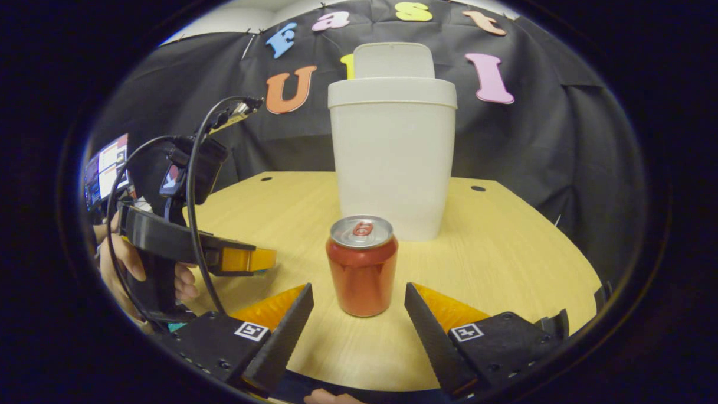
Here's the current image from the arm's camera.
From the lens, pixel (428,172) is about 26 centimetres away.
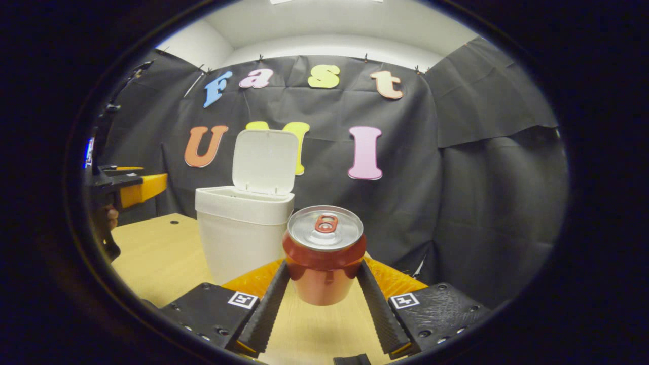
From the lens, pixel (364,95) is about 77 centimetres away.
